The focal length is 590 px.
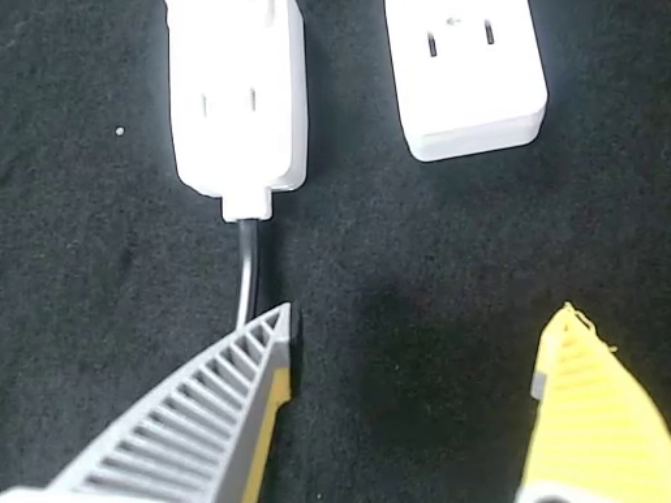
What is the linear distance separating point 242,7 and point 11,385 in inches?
4.46

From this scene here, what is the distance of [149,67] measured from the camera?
0.160 metres

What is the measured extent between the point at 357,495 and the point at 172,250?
75 millimetres

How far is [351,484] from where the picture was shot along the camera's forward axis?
0.139 m

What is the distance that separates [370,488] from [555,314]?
0.189 feet

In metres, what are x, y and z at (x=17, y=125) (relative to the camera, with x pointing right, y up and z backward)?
(-0.089, 0.035, -0.165)

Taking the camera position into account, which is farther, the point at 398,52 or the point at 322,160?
the point at 322,160

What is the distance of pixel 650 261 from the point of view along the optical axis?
5.24 inches

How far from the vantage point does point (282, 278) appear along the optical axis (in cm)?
14.7

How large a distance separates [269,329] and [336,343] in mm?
30

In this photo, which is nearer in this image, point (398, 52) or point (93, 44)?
point (398, 52)

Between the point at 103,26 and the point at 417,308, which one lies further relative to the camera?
the point at 103,26

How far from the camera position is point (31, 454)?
0.153m

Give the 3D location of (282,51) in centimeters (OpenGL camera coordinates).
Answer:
(-1.2, 4.5, -13.3)

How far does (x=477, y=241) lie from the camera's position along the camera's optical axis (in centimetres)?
14.0

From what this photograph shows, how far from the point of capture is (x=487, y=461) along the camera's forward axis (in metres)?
0.135

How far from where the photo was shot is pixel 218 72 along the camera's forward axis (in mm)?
133

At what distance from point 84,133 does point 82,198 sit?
0.018 meters

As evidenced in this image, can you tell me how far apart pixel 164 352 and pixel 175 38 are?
76 mm

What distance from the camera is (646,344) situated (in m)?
0.132

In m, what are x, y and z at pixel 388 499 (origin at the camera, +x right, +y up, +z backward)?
(0.012, -0.056, -0.137)
